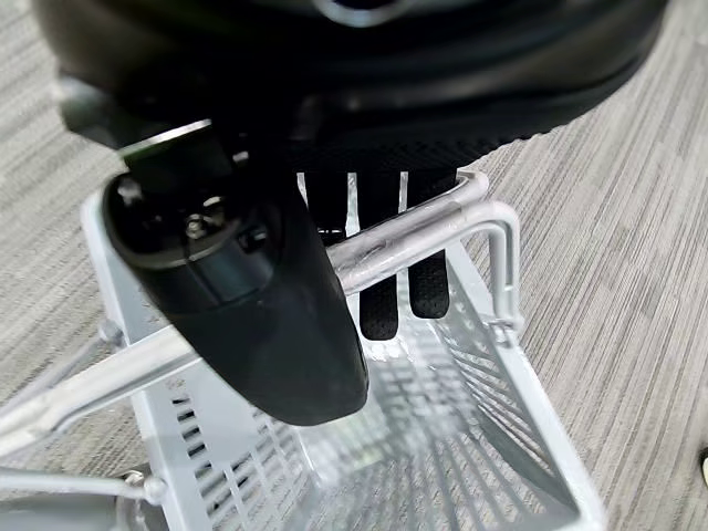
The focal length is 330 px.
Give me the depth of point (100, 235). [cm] 23.7 cm.
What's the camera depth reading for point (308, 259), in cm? 6.4 cm.
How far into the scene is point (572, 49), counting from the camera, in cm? 4.8 cm.
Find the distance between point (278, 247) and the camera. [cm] 5.8 cm.
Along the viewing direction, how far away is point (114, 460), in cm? 52.8 cm.
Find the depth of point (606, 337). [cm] 73.9 cm.
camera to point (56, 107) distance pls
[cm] 68.8 cm.
